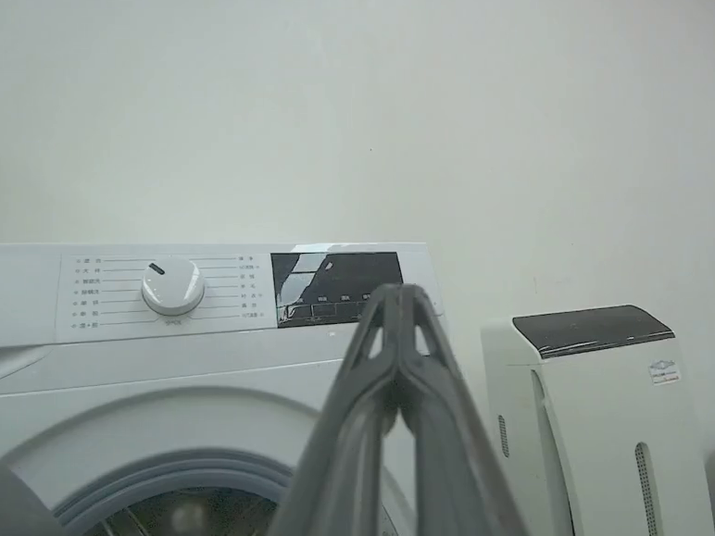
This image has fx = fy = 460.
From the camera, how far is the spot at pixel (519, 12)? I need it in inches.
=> 47.3 in
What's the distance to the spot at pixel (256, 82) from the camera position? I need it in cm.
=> 95.2 cm
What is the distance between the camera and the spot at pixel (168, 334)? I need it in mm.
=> 462 mm
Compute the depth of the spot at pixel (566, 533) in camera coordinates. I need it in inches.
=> 29.2 in
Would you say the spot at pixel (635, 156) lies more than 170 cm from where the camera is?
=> Nope
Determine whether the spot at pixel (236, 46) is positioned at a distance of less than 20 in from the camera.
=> Nope
